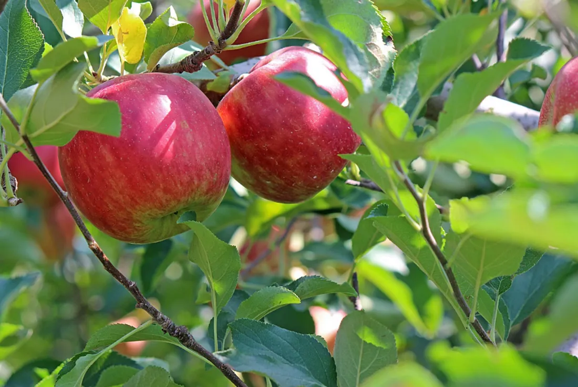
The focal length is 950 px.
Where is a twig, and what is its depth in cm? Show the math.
Pixel: (439, 252)
Endpoints: (395, 161), (487, 342)
Size in pixels = √((487 - 395)² + (342 - 161)²) = 203 px
Real size ≈ 8.1 cm
Distance = focal length · real size / size in pixels = 950 · 8.1 / 203 = 37.9 cm
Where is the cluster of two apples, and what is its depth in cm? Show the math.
Pixel: (206, 146)
Endpoints: (65, 183), (345, 98)
Size in pixels = √((345 - 65)² + (183 - 98)²) = 293 px
Real size ≈ 14.0 cm
Distance = focal length · real size / size in pixels = 950 · 14.0 / 293 = 45.4 cm
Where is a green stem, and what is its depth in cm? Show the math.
Pixel: (260, 42)
Endpoints: (223, 50), (307, 38)
Size in pixels = √((307 - 223)² + (50 - 38)²) = 85 px
Real size ≈ 4.1 cm
Distance = focal length · real size / size in pixels = 950 · 4.1 / 85 = 45.8 cm
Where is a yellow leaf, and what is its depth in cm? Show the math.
Pixel: (129, 36)
Endpoints: (127, 8), (132, 63)
Size in pixels = √((132 - 127)² + (63 - 8)²) = 55 px
Real size ≈ 2.7 cm
Distance = focal length · real size / size in pixels = 950 · 2.7 / 55 = 46.6 cm
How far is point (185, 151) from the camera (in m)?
0.44
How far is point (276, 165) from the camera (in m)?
0.48
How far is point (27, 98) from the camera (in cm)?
40.3
